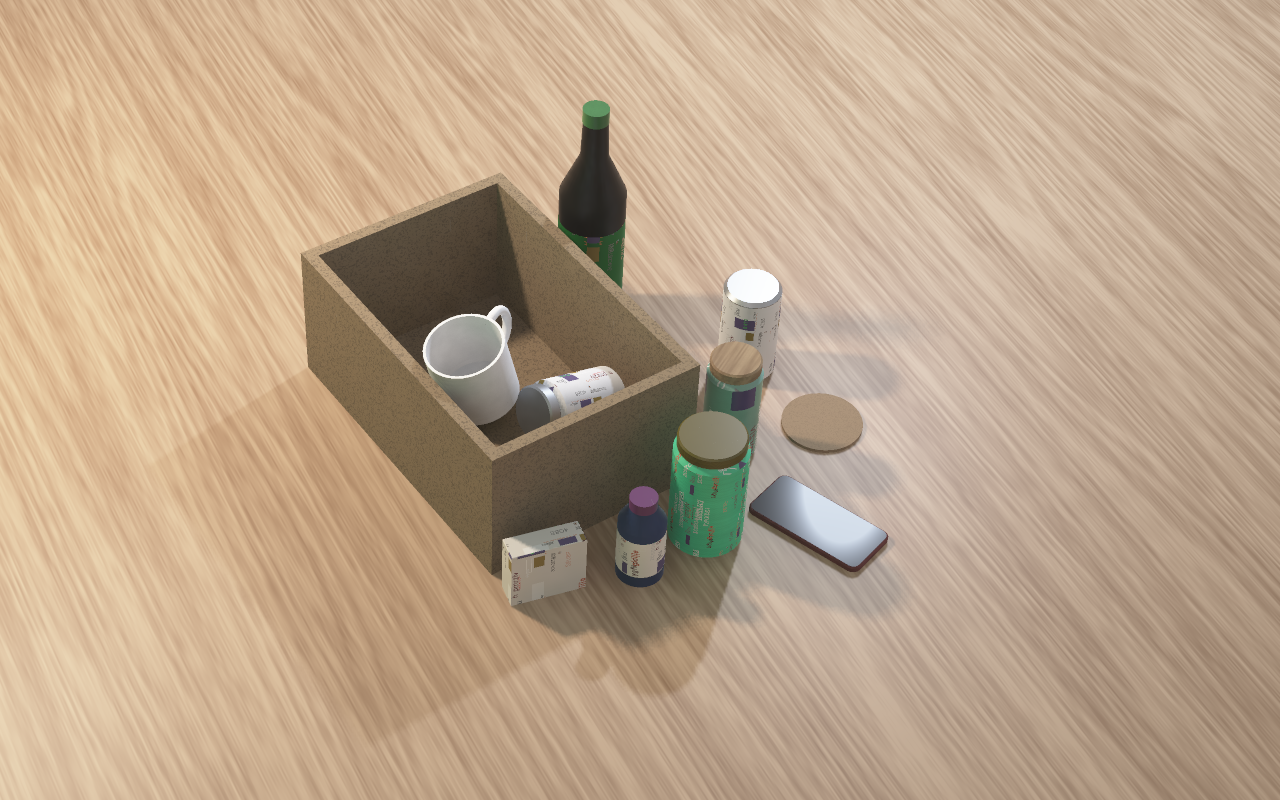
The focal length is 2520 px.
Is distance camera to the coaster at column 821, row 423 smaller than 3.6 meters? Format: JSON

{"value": true}

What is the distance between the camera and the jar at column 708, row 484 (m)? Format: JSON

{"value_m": 2.59}

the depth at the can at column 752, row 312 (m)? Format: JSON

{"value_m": 2.79}

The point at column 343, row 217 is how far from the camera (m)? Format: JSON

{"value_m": 3.05}

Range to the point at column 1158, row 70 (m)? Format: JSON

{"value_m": 3.34}

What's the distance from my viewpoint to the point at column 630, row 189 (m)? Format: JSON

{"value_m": 3.11}

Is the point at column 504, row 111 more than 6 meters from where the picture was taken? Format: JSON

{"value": false}

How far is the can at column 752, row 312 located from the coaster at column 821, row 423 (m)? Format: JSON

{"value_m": 0.15}

